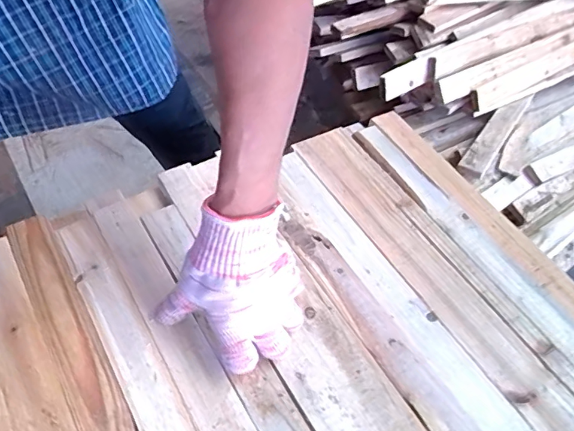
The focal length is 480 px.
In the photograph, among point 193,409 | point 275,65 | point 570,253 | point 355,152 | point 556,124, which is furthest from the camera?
point 556,124

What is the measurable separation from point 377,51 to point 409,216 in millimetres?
488

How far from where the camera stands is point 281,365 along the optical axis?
0.425 meters

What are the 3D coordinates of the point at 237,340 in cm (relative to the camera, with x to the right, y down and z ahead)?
(-4.2, 10.6, 39.8)

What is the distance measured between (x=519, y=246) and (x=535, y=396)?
0.174 m

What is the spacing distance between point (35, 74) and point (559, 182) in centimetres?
81.8

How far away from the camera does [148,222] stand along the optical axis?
1.691 ft

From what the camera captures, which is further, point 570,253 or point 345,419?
point 570,253

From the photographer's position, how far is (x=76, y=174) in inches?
41.46

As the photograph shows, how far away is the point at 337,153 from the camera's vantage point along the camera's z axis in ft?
1.995

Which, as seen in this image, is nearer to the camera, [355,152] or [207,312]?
[207,312]

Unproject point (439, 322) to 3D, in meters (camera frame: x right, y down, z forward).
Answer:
(0.151, 0.106, 0.468)

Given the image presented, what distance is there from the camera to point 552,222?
80.5cm

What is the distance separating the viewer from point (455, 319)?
471 millimetres

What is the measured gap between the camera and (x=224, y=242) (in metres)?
0.370

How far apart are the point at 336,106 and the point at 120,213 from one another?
0.598 meters

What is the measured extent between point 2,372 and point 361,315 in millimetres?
323

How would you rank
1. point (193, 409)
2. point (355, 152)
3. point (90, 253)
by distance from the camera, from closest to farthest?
point (193, 409) → point (90, 253) → point (355, 152)

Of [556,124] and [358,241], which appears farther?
[556,124]

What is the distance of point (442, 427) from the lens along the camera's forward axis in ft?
1.324

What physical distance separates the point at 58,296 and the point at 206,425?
189 millimetres

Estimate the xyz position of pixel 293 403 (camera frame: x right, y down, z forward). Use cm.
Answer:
(0.6, 16.3, 40.6)

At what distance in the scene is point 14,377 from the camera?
0.395 meters
